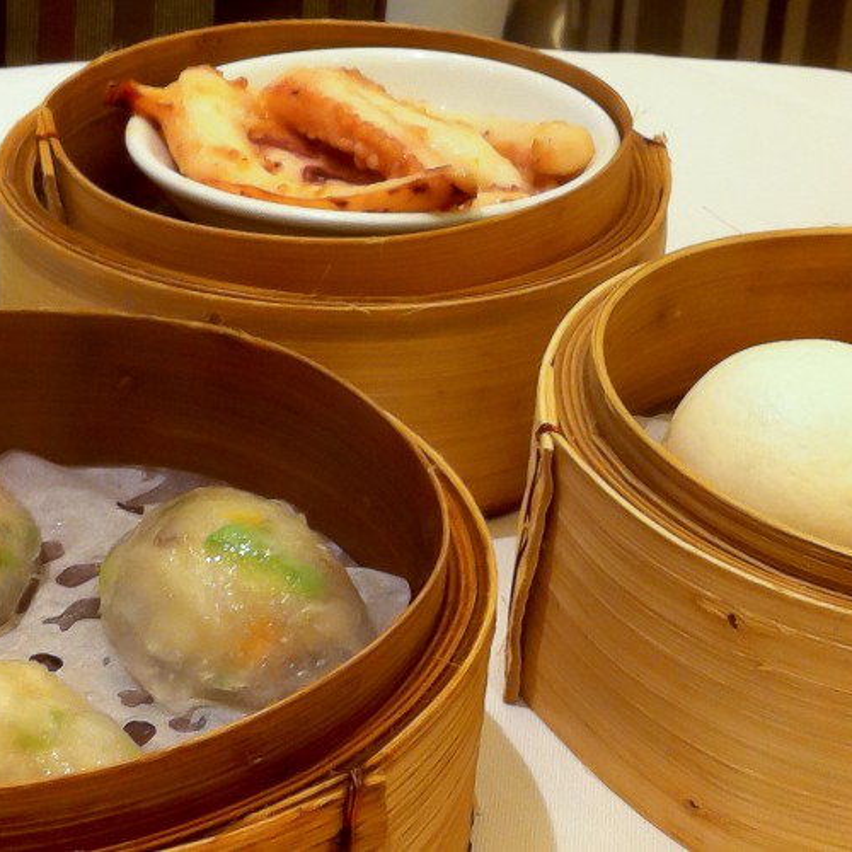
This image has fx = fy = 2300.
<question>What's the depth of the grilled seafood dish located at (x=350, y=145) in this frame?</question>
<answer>518 millimetres</answer>
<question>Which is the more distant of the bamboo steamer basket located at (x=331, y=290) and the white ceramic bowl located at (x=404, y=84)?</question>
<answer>the white ceramic bowl</answer>
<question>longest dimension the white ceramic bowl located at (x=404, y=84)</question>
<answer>111 millimetres</answer>
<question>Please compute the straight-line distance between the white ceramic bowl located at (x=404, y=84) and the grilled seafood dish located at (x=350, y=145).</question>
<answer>58 millimetres</answer>
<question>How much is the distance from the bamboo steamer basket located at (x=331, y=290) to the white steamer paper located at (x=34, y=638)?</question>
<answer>98 millimetres</answer>
